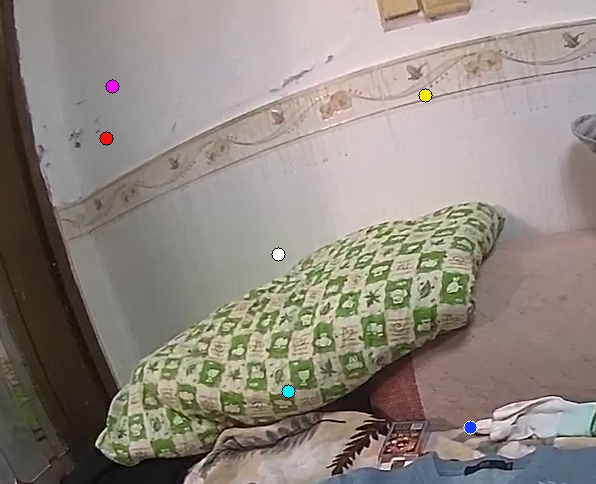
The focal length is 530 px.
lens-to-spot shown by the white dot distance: 120.2 centimeters.
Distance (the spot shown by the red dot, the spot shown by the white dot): 61.6 centimeters.
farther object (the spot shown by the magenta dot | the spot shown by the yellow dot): The spot shown by the magenta dot.
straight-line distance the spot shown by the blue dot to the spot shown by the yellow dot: 63.4 centimeters.
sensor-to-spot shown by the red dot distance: 137.7 centimeters.
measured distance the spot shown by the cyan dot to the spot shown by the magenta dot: 100.8 centimeters.
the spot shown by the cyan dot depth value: 75.2 centimeters.
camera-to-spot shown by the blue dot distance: 69.6 centimeters.
